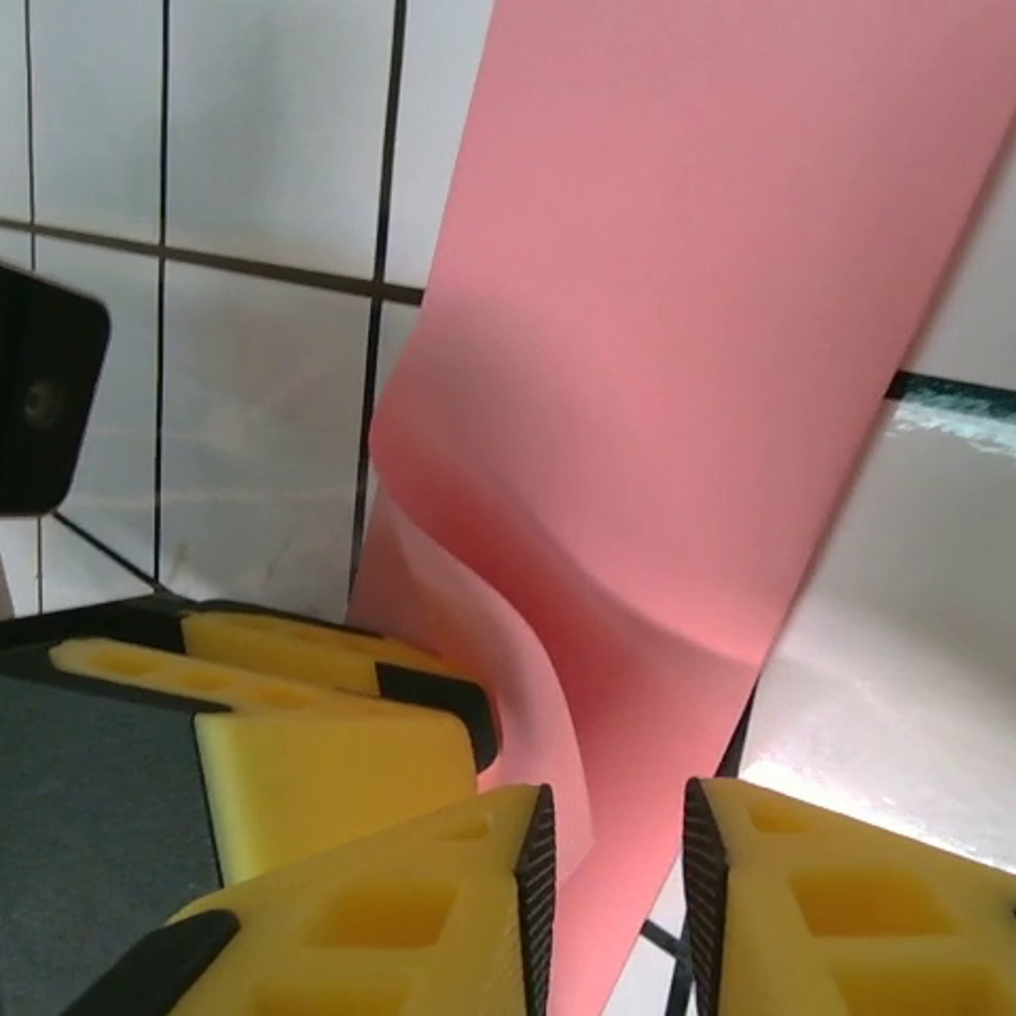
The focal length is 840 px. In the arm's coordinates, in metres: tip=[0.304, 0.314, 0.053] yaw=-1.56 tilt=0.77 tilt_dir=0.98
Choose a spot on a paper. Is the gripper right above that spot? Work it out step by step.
Paper: at (731, 320)
Going straight down, the gripper lands at: (794, 729)
Error right in the picture ≈ -0.008 m
Error up in the picture ≈ 0.061 m
Picture right, in the arm's axes = (cos(yaw), sin(yaw)) = (cos(-1.56), sin(-1.56)) = (0.011, -1.000)
Picture up, in the arm's axes = (-sin(yaw), cos(yaw)) = (1.000, 0.011)
Move = error right × picture right + error up × picture up = -0.008 × (0.011, -1.000) + 0.061 × (1.000, 0.011) = (0.061, 0.009) m
Target = tip + move = (0.304, 0.314) + (0.061, 0.009) = (0.365, 0.323) m
Distance to move = √(0.061² + 0.009²) = 0.062 m
Lined up (within 0.02 m)? 0.062 ≥ 0.02, so no
